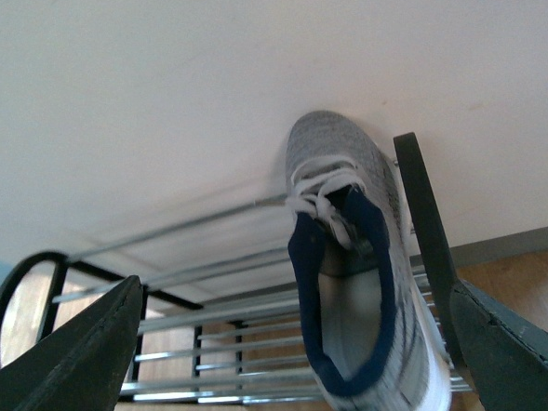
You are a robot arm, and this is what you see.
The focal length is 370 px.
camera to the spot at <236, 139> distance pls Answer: 0.370 m
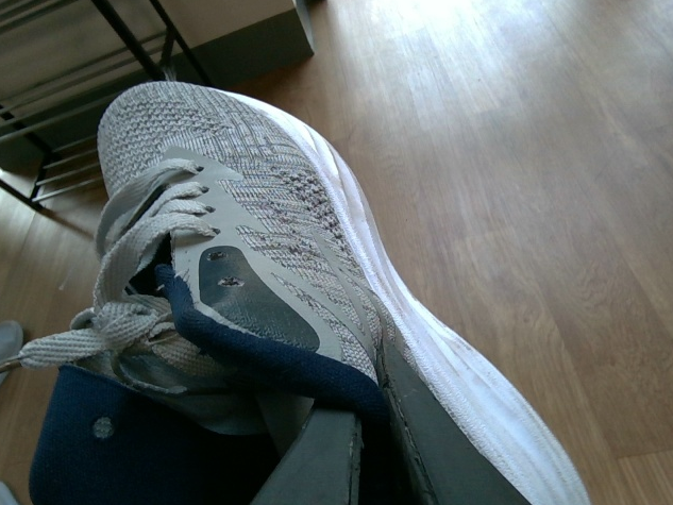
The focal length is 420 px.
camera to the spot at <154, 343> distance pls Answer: 0.102 m
